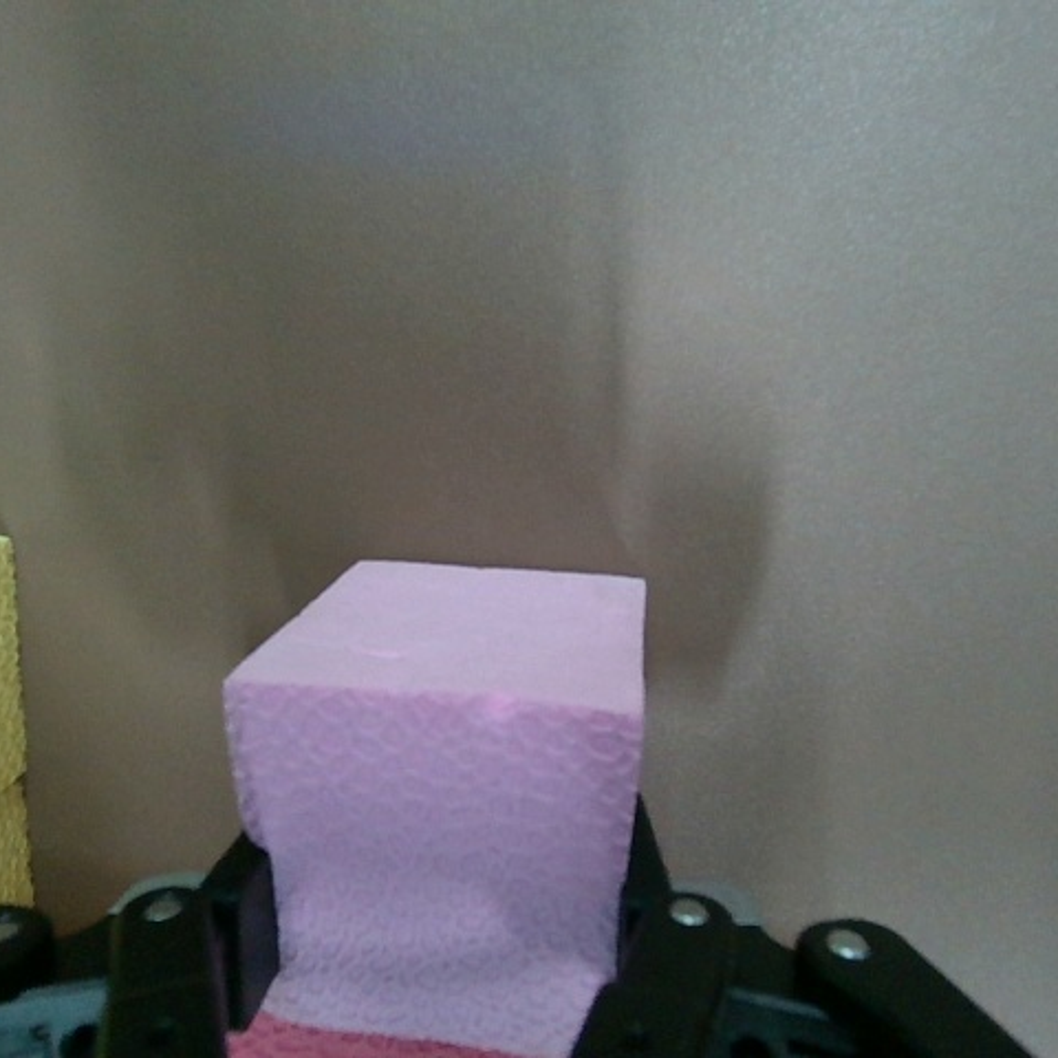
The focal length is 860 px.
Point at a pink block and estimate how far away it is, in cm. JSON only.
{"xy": [437, 728], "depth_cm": 11.6}
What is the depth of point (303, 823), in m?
0.123
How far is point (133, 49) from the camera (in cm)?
16.4
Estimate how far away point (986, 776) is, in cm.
17.2
